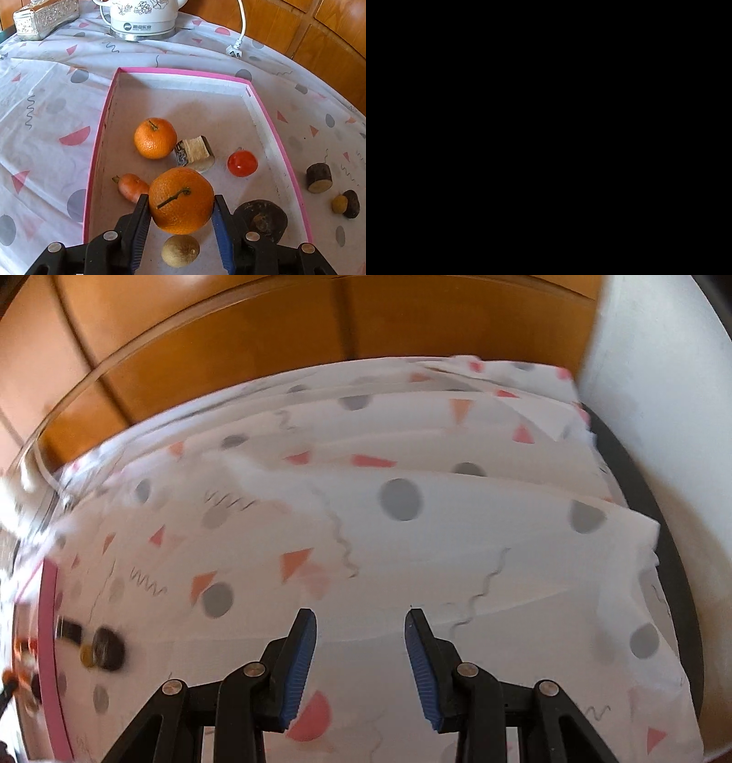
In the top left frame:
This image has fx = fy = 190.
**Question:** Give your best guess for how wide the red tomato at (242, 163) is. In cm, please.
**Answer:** approximately 2.9 cm

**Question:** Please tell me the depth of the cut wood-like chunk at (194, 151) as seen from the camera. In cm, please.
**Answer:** approximately 16.3 cm

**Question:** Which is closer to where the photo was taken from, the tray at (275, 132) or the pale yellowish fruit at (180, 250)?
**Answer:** the pale yellowish fruit

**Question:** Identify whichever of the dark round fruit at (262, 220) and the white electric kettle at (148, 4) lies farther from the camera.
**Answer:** the white electric kettle

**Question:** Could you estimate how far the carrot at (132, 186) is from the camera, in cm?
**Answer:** approximately 14.6 cm

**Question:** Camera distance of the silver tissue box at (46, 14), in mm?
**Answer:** approximately 295 mm

